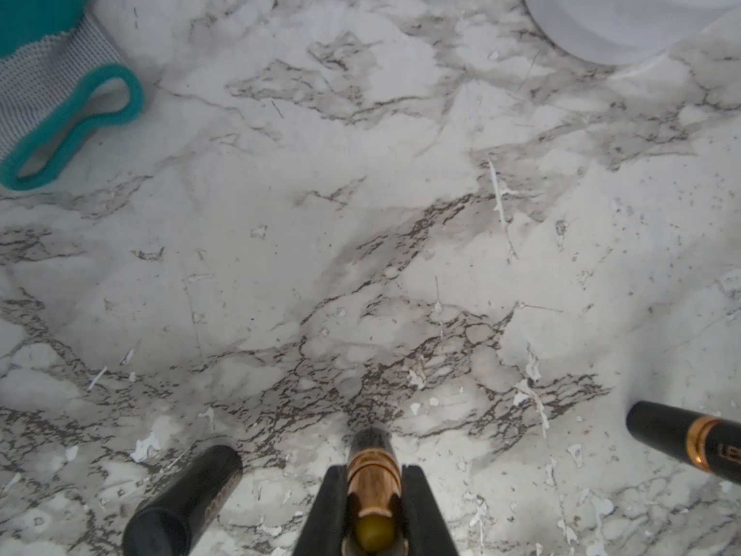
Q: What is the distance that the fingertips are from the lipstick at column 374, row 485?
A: 0.006 meters
